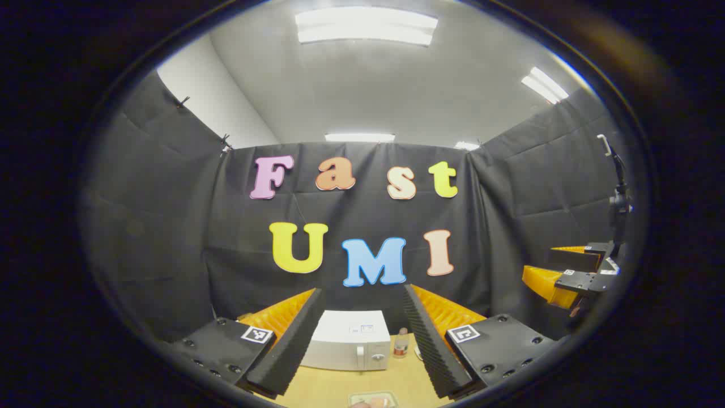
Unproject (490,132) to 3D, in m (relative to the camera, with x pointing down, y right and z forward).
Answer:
(-1.447, 2.144, 2.229)

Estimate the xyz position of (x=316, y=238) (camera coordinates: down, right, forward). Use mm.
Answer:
(195, -267, 995)

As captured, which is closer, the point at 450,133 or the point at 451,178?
the point at 451,178

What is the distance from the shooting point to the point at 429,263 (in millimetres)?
999

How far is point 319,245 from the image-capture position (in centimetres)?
98.6

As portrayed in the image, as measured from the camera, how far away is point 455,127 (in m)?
2.367

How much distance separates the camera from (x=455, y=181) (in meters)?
1.179

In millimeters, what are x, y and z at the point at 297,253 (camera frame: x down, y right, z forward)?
(291, -374, 958)

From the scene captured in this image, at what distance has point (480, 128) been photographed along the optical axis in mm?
2232

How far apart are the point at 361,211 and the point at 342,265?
0.376m

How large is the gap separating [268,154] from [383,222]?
3.178ft

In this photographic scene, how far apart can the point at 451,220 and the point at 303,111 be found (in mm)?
2576

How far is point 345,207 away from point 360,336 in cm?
78.8

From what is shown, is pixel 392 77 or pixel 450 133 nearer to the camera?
pixel 392 77

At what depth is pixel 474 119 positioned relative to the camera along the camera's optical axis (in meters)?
2.069

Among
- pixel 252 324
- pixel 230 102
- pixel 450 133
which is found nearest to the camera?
pixel 252 324

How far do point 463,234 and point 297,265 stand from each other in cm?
105.6

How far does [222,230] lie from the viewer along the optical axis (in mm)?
892

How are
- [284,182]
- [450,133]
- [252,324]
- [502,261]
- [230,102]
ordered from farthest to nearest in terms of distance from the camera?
1. [450,133]
2. [230,102]
3. [284,182]
4. [502,261]
5. [252,324]

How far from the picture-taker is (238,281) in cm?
82.4

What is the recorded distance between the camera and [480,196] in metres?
1.084

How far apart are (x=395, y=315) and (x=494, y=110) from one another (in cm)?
298.9
